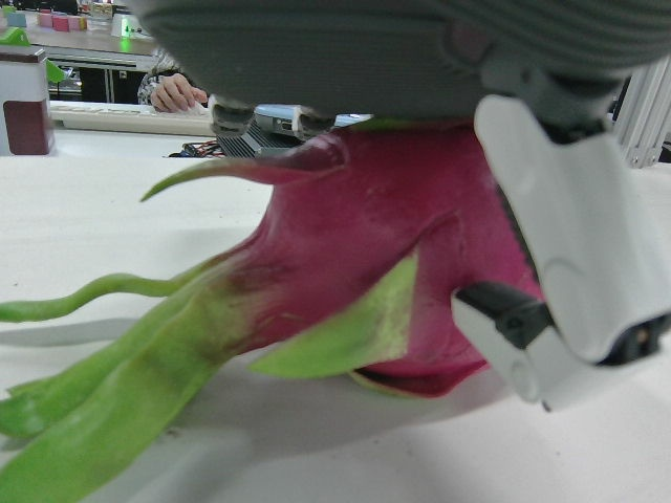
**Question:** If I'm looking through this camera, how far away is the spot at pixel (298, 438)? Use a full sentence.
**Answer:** The z-distance from the camera to the spot at pixel (298, 438) is 160mm.

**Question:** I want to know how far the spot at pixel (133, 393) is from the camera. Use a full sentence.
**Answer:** In this image, the depth of the spot at pixel (133, 393) is roughly 129mm.

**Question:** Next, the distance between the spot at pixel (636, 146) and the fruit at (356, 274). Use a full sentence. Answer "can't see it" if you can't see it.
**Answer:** The estimated distance from the fruit at (356, 274) to the spot at pixel (636, 146) is 628mm.

